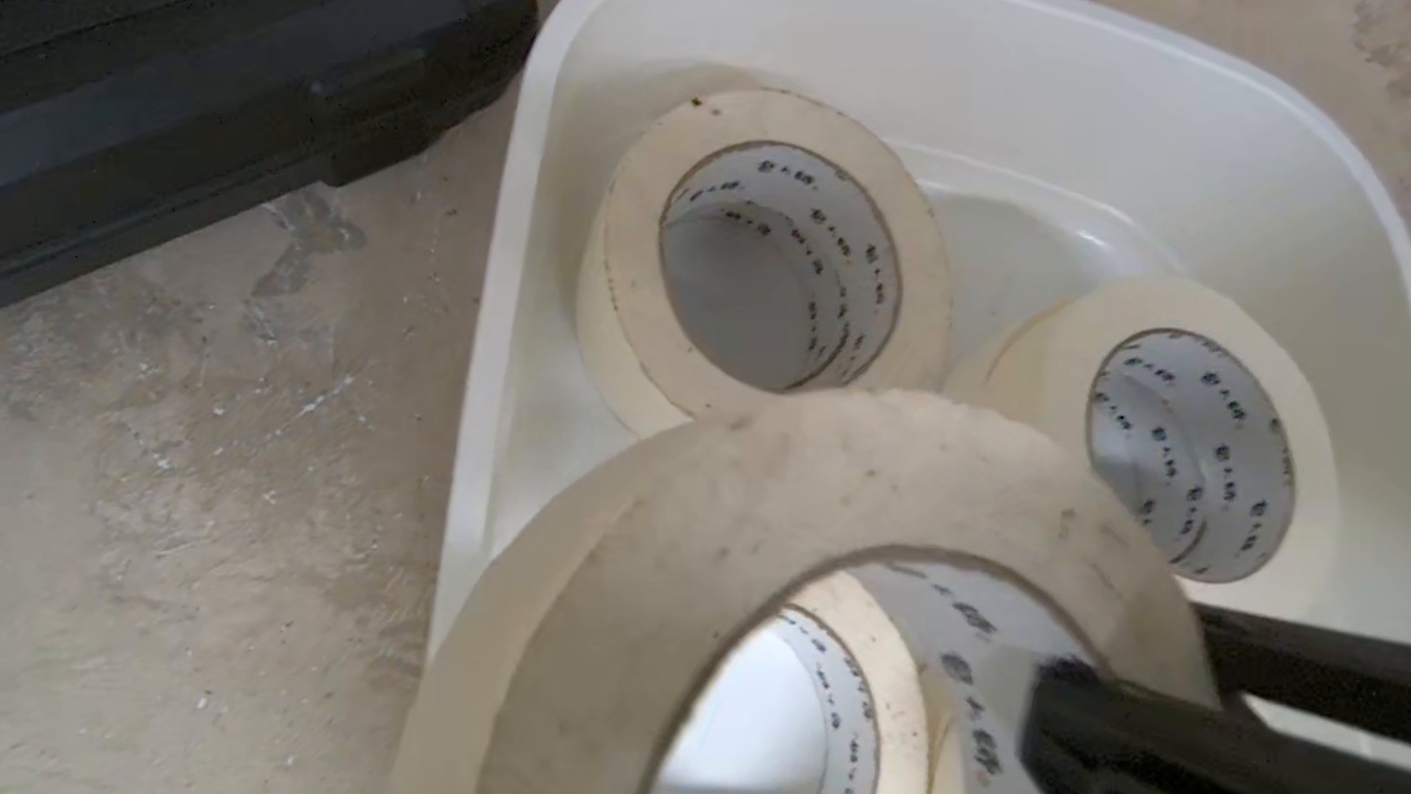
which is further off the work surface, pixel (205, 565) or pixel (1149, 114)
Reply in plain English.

Pixel (1149, 114) is higher.

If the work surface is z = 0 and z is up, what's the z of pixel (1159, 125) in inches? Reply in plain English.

It's 2.5 inches up.

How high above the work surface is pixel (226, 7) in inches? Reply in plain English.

It's 3.0 inches up.

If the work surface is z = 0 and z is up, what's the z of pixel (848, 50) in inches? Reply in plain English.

It's 2.5 inches up.

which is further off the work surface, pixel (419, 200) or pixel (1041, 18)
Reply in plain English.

Pixel (1041, 18) is higher.

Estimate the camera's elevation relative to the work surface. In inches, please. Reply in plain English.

It's 13.0 inches up.

